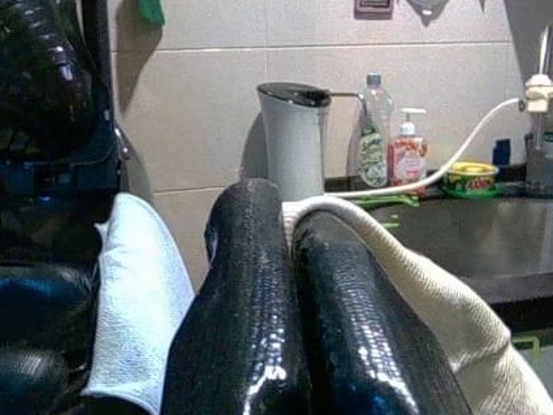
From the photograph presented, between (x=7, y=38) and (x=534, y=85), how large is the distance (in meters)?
0.943

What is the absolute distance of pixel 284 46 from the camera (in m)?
1.049

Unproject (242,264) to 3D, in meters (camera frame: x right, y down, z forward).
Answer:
(-0.005, 0.008, 0.071)

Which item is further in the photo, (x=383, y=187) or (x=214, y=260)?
(x=383, y=187)

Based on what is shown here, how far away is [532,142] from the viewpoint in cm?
119.5

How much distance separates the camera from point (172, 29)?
3.239ft

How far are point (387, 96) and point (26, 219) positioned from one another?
761mm

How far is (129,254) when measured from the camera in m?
0.420

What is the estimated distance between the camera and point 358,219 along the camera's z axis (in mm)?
98

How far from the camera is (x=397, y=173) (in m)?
1.024

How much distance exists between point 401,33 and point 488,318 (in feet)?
3.563

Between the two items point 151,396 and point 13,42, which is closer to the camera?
point 151,396

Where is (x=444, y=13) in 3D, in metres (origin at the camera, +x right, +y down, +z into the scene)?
(0.353, -0.411, 1.118)

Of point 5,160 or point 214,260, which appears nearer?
point 214,260

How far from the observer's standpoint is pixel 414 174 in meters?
1.031

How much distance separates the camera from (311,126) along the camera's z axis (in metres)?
0.887

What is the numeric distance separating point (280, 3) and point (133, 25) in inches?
11.47

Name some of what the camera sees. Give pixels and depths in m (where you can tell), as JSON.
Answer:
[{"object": "sink", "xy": [502, 227]}, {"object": "bottles", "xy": [397, 145], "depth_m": 1.022}]
